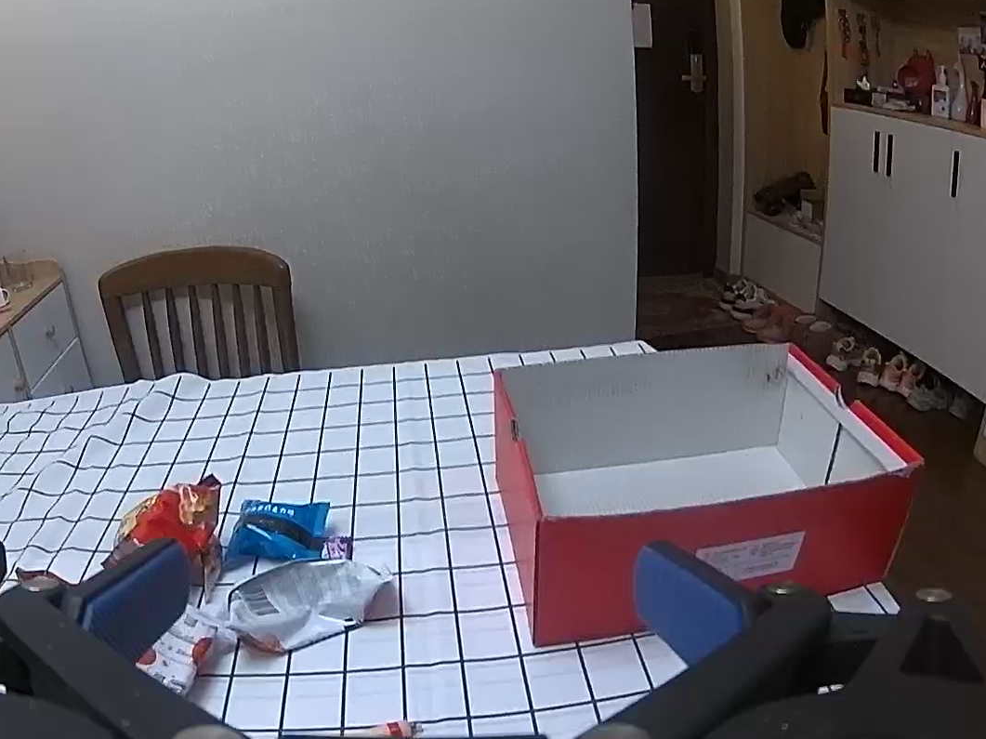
Would pulling the red box at pixel (736, 456) to the left bring it closer to the centre of the photo? yes
Trimming one side off the image so that the red box at pixel (736, 456) stays in, which side goes, the left or right? left
